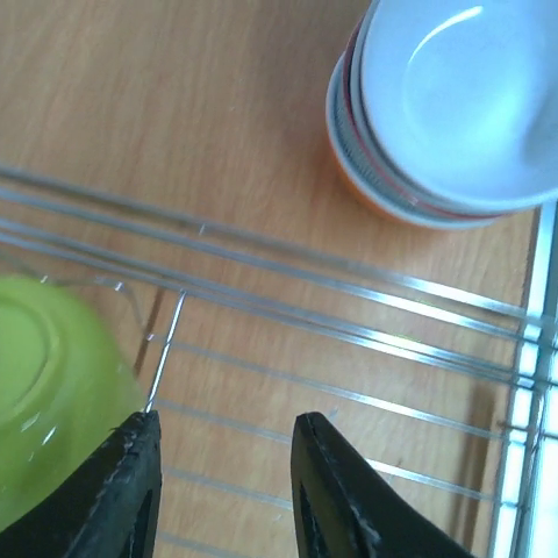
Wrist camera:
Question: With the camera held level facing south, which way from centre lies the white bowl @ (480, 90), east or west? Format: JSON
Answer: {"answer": "west"}

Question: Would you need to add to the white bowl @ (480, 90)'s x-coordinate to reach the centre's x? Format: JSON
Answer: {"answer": "no"}

